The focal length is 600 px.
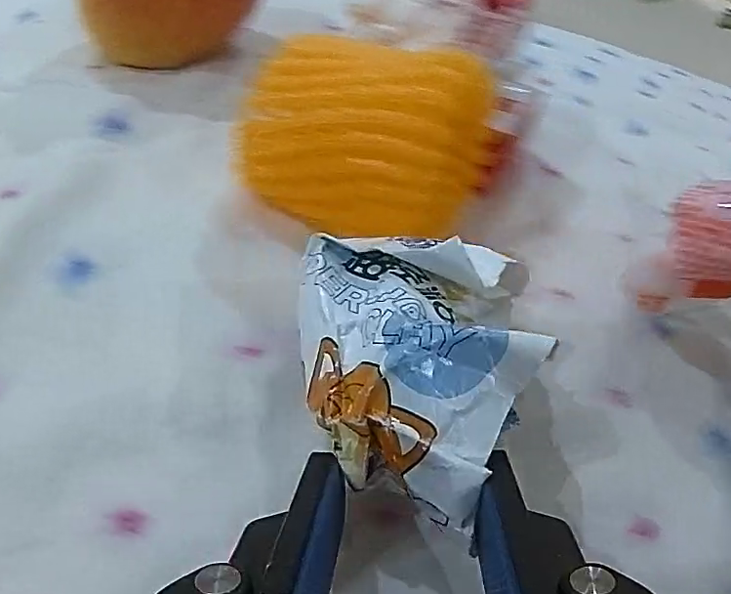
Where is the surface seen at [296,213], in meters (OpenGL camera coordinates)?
(-0.022, 0.026, -0.187)

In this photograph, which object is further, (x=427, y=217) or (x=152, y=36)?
(x=152, y=36)

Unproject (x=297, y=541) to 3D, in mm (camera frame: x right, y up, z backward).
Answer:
(-11, -38, -88)

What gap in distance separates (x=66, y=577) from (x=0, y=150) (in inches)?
6.52

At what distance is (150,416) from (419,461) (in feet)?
0.232

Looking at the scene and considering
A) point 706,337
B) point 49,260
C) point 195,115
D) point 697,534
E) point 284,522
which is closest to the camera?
point 284,522

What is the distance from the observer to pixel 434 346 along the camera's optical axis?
0.365 ft

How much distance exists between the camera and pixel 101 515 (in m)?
0.120

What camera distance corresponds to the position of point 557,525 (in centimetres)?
8.9

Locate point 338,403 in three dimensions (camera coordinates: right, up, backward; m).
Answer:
(-0.005, -0.020, -0.111)

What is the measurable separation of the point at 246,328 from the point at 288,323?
1.2cm

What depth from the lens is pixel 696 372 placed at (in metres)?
0.177

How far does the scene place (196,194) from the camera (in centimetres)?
19.5

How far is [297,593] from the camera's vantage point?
0.078 m

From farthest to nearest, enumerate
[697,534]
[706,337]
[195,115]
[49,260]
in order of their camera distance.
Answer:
[195,115], [706,337], [49,260], [697,534]

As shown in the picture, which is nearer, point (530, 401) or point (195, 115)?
point (530, 401)

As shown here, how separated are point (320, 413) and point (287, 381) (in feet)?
0.130

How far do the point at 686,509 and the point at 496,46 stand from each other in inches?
6.28

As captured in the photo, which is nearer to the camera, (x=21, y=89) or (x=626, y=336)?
(x=626, y=336)

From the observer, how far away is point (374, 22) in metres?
0.186

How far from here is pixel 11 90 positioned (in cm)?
22.7

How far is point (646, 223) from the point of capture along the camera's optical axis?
0.230 meters

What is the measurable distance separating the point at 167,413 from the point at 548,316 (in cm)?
11.7
